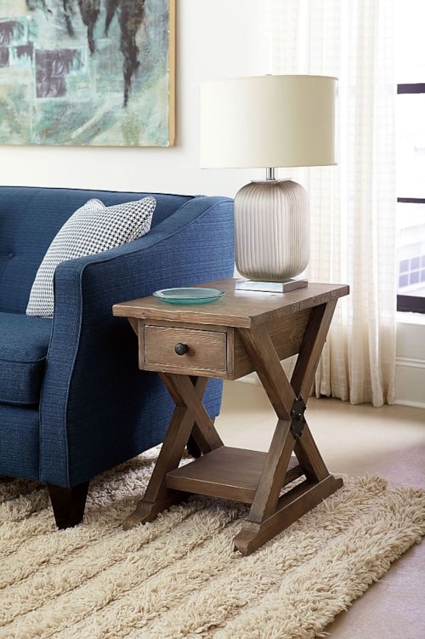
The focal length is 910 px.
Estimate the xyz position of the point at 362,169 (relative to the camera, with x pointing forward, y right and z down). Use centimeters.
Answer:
(360, 59, -59)

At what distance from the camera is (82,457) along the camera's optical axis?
7.88 feet

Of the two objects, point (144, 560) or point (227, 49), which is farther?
point (227, 49)

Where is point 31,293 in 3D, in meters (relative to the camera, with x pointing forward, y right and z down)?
(2.92, -0.58, -0.08)

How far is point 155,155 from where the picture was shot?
13.9 feet

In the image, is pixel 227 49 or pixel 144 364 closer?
pixel 144 364

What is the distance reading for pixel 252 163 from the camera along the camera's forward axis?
2432mm

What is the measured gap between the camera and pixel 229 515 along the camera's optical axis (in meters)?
2.49

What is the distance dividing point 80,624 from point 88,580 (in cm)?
21

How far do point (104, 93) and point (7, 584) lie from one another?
2.81 metres

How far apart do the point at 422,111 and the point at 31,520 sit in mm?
2312

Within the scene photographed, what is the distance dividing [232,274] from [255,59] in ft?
4.32

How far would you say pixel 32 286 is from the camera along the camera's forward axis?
2.95m

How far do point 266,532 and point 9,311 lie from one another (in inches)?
51.2

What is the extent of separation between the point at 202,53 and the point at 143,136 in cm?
47

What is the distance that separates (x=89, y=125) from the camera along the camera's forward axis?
439 cm

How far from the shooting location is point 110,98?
4309mm

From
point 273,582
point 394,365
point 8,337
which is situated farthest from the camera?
point 394,365

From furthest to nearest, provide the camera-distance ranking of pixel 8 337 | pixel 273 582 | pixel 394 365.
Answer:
1. pixel 394 365
2. pixel 8 337
3. pixel 273 582

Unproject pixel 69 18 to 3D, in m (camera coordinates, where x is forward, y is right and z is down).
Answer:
(4.38, -0.69, -1.45)

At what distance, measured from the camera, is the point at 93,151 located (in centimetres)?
442

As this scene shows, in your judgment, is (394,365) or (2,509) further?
(394,365)

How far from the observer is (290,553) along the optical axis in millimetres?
2230
